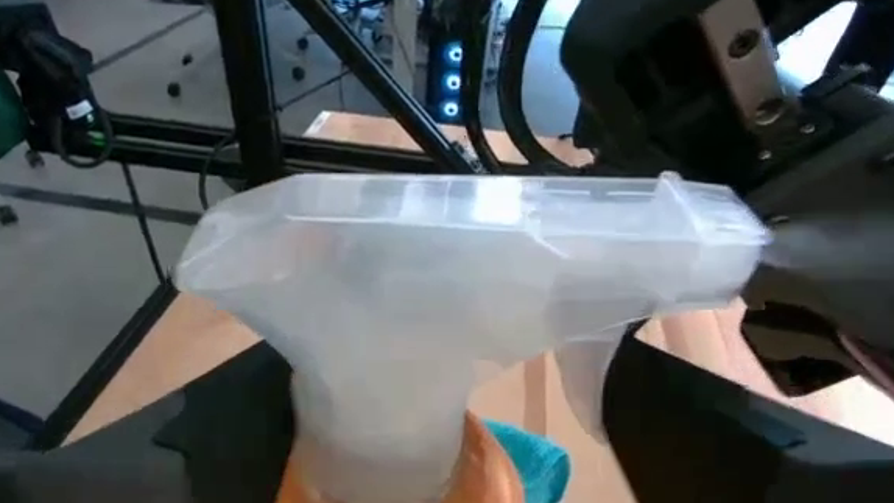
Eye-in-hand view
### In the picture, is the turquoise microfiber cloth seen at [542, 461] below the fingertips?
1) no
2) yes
2

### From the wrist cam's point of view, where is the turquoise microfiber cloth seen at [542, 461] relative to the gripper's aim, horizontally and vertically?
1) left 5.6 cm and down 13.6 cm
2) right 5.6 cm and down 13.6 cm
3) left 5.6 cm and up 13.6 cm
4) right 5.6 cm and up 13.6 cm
2

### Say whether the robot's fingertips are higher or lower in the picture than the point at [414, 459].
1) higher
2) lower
1

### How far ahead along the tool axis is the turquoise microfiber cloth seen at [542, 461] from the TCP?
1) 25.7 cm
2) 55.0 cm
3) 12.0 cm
3

